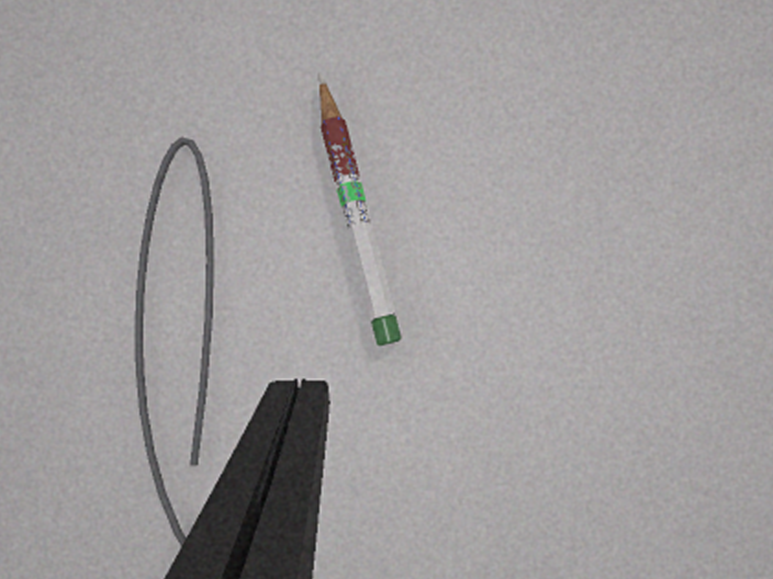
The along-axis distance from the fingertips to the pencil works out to 3.3in.
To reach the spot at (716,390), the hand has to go right.
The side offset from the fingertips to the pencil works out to 0.4in to the right.
